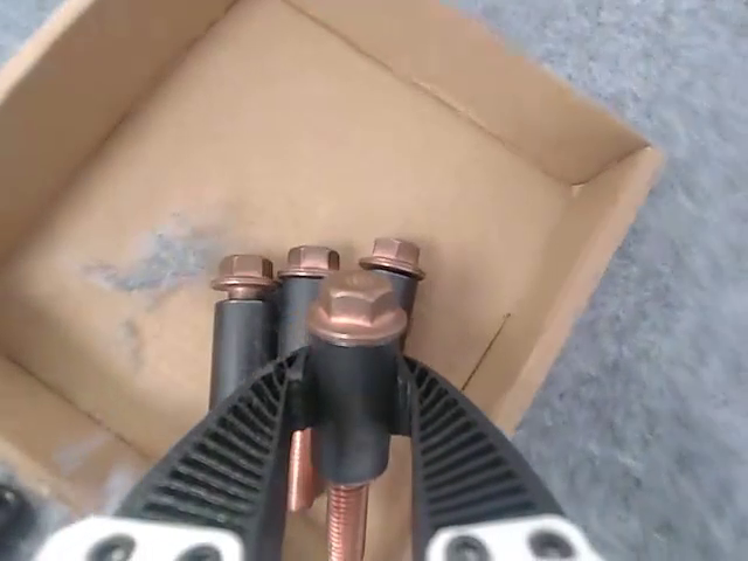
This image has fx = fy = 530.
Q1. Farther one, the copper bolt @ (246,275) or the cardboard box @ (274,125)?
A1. The cardboard box.

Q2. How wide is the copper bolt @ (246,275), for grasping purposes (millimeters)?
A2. 17 millimeters.

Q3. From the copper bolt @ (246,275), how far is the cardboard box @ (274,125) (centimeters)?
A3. 6.0 centimeters.

